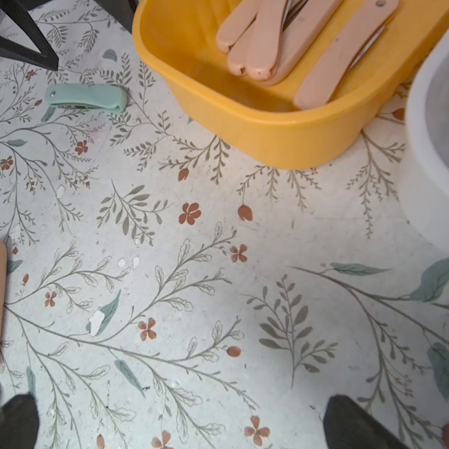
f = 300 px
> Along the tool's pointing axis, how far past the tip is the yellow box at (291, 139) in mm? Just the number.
101
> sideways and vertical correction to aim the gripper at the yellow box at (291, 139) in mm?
right 56; up 62
